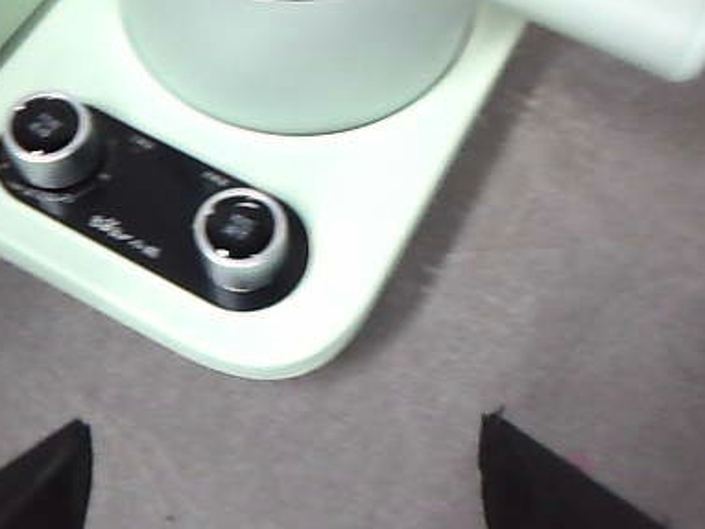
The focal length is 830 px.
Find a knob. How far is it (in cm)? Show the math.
Position in the image: (50, 137)
Endpoints: (35, 94), (66, 187)
Span in pixels = √((66 - 35)² + (187 - 94)²) = 98 px
Physical span ≈ 3.7 cm
Depth = focal length · physical span / span in pixels = 830 · 3.7 / 98 = 31.3 cm
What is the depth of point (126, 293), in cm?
30.5
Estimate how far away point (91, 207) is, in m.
0.320
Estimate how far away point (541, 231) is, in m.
0.379
